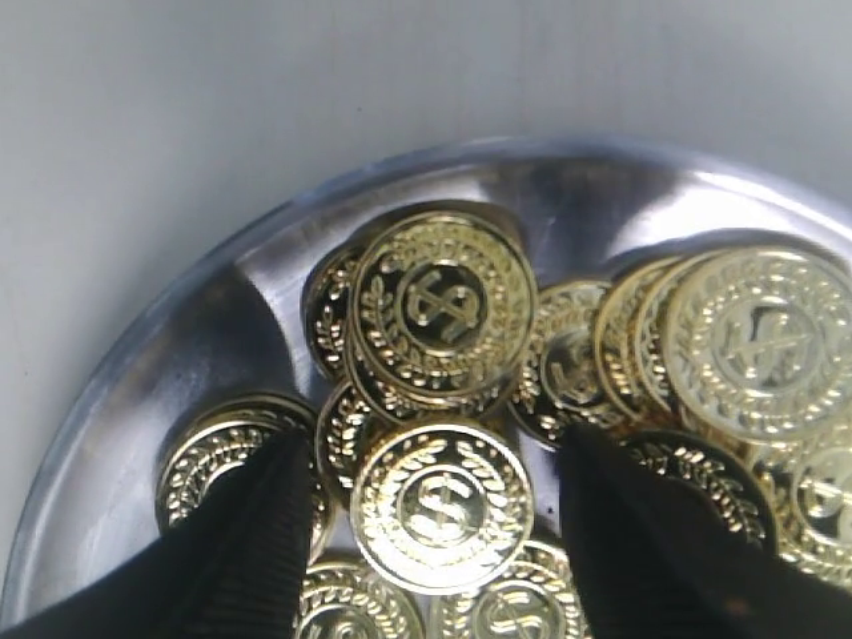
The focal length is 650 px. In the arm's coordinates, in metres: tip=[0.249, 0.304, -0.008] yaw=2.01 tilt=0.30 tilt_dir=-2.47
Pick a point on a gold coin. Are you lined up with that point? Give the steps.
Gold coin: pixel (442, 511)
Spot straight below the gripper: (432, 478)
Error right in the image ~ 0.002 m
Error up in the image ~ -0.007 m
Image right, in the arm's axes = (cos(yaw), sin(yaw)) = (cos(2.01), sin(2.01)) = (-0.425, 0.905)
Image up, in the arm's axes = (-sin(yaw), cos(yaw)) = (-0.905, -0.425)
Move = error right * image right + error up * image up = 0.002 * (-0.425, 0.905) + (-0.007) * (-0.905, -0.425) = (0.005, 0.005) m
New position = tip + move = (0.249, 0.304) + (0.005, 0.005) = (0.254, 0.309) m
Distance to move = sqrt(0.005**2 + 0.005**2) = 0.007 m
Lined up (within 0.02 m)? 0.007 < 0.02, so yes
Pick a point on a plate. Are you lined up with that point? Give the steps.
Plate: pixel (602, 205)
Spot straight below the gripper: (432, 478)
Error right in the image ~ 0.029 m
Error up in the image ~ 0.050 m
Image right, in the arm's axes = (cos(yaw), sin(yaw)) = (cos(2.01), sin(2.01)) = (-0.425, 0.905)
Image up, in the arm's axes = (-sin(yaw), cos(yaw)) = (-0.905, -0.425)
Move = error right * image right + error up * image up = 0.029 * (-0.425, 0.905) + 0.050 * (-0.905, -0.425) = (-0.058, 0.005) m
New position = tip + move = (0.249, 0.304) + (-0.058, 0.005) = (0.191, 0.309) m
Distance to move = sqrt((-0.058)**2 + 0.005**2) = 0.058 m
Lined up (within 0.02 m)? 0.058 >= 0.02, so no
